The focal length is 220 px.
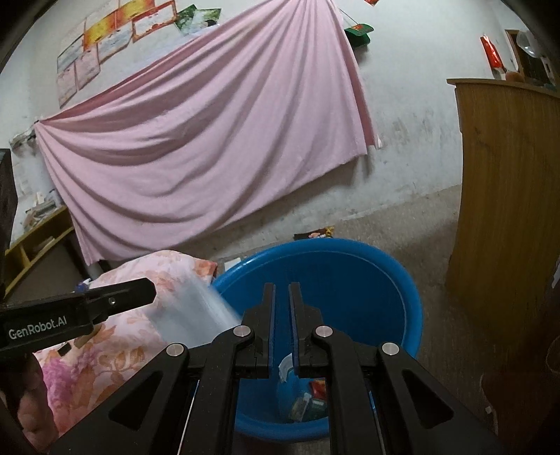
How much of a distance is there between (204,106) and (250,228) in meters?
0.673

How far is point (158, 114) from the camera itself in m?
0.796

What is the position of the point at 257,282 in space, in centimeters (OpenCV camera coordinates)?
(-3.1, 7.3, 31.3)

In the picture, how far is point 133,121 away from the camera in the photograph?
776 millimetres

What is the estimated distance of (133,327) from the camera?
183 mm

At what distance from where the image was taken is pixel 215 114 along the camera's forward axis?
84.7 centimetres

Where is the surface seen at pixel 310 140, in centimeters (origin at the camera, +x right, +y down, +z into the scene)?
(15.4, -43.1, 92.4)

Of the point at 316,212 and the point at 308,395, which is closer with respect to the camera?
the point at 308,395

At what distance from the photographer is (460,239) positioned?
1.617 ft

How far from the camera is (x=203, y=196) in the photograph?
970 mm

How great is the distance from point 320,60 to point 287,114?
1.122ft

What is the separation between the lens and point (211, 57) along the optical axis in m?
0.707

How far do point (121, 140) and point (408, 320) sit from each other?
48.34 inches

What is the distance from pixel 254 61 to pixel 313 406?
47.21 inches

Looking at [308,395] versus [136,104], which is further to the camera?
[136,104]

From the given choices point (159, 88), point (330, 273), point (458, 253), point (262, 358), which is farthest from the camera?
point (159, 88)

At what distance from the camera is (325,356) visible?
0.229 ft

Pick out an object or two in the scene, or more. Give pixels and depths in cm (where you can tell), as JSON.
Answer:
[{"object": "pink sheet", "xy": [210, 133], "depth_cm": 88.1}, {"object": "low shelf", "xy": [32, 242]}]
